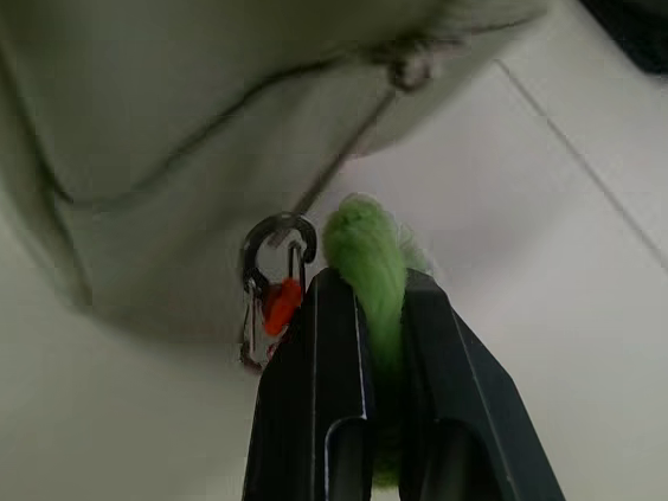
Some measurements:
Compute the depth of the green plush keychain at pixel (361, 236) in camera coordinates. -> Around 7.8 centimeters
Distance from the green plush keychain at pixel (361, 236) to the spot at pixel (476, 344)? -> Around 2.5 centimeters
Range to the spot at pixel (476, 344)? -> Around 6.7 centimeters
